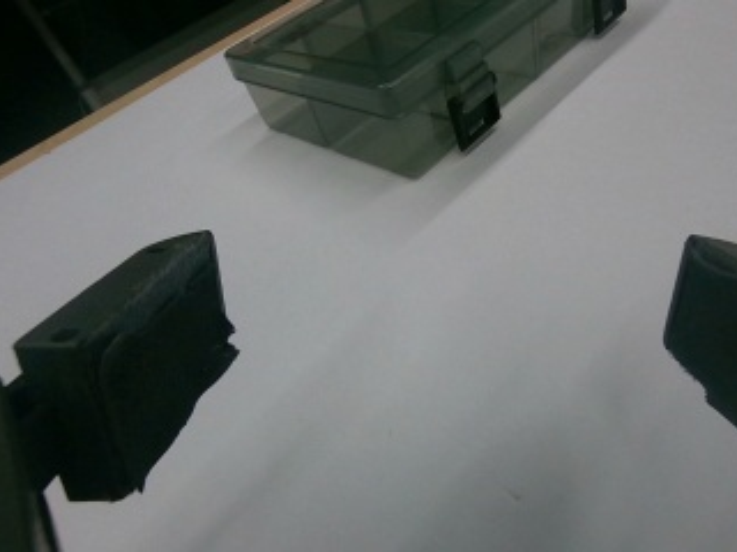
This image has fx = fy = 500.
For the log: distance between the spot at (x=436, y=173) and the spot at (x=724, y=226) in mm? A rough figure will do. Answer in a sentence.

The real-world distance between the spot at (x=436, y=173) and the spot at (x=724, y=226) is approximately 114mm.

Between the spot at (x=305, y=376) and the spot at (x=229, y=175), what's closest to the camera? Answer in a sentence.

Between the spot at (x=305, y=376) and the spot at (x=229, y=175), the one more in the foreground is the spot at (x=305, y=376).

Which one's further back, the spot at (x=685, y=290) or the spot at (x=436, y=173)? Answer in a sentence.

From the camera's viewpoint, the farther of the spot at (x=685, y=290) and the spot at (x=436, y=173) is the spot at (x=436, y=173).

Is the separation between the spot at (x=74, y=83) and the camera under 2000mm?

yes

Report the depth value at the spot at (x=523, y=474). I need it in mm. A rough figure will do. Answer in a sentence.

The spot at (x=523, y=474) lies at roughly 121mm from the camera.

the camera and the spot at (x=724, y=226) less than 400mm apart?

yes

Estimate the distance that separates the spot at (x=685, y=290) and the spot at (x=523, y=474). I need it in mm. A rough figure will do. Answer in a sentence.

Going straight from the spot at (x=685, y=290) to the spot at (x=523, y=474) covers 62mm.

